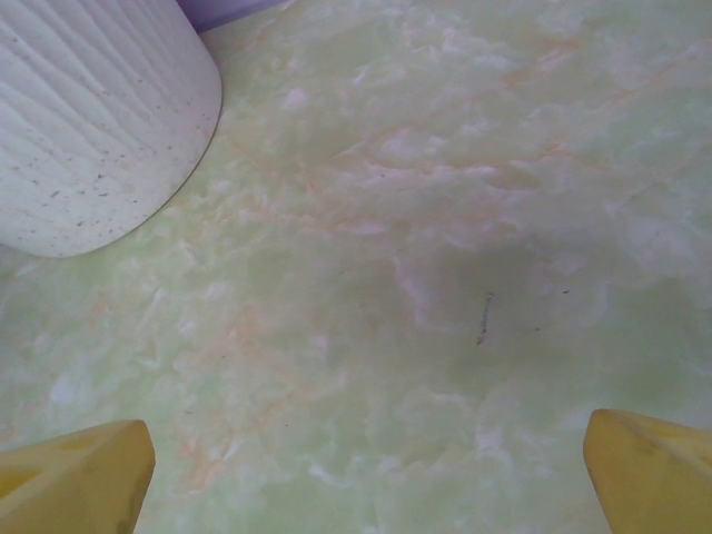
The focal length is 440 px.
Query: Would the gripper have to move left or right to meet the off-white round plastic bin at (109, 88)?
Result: left
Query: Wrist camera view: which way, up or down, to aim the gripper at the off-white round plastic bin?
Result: up
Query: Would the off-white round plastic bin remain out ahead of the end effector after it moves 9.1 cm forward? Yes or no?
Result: yes
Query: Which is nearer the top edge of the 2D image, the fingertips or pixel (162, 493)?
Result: the fingertips
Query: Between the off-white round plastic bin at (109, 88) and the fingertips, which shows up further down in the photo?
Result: the fingertips
